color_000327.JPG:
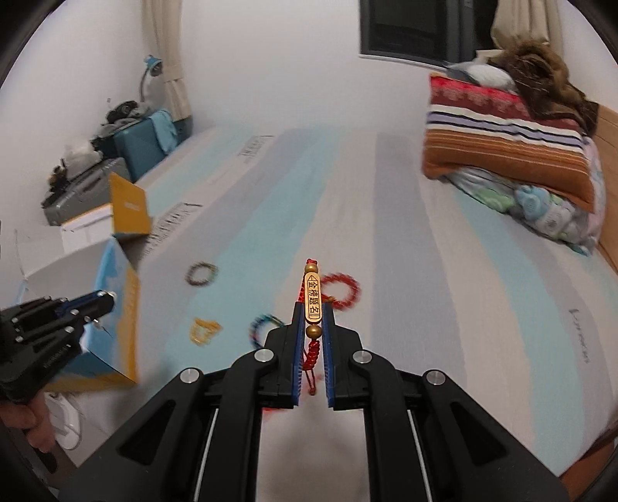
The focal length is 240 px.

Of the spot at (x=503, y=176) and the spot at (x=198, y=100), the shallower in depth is the spot at (x=503, y=176).
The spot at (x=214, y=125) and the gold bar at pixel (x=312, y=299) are 1.412 m apart.
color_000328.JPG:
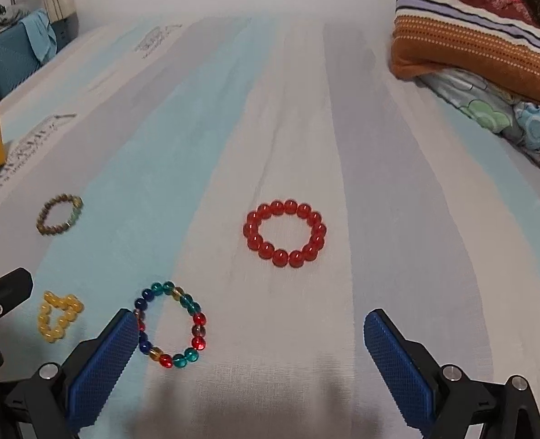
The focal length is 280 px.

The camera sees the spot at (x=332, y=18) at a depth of 0.823 m.
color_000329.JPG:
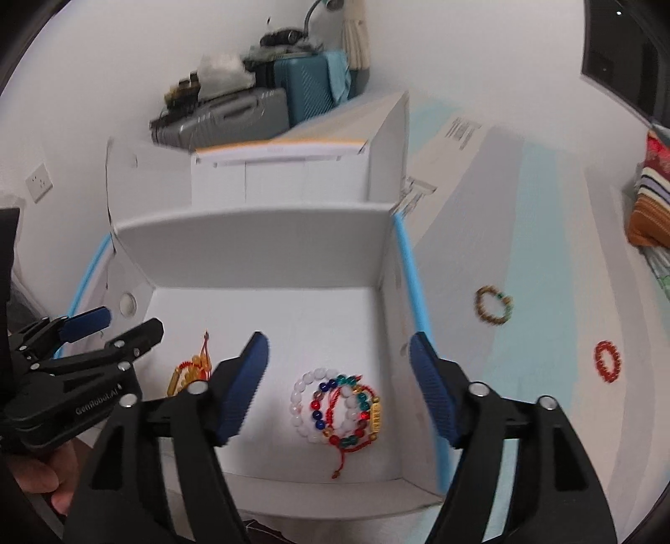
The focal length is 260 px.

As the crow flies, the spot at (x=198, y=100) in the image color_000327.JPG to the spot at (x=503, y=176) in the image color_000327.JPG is 1.509 m.
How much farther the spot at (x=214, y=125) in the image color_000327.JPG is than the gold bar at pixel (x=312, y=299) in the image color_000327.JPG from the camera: 1.038 m.
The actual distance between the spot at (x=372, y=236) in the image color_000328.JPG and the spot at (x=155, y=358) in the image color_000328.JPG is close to 0.219 m.
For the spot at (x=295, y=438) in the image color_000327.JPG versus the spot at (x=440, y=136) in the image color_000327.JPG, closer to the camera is the spot at (x=295, y=438) in the image color_000327.JPG.
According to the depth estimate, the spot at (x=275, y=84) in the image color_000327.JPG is 0.967 m from the camera.
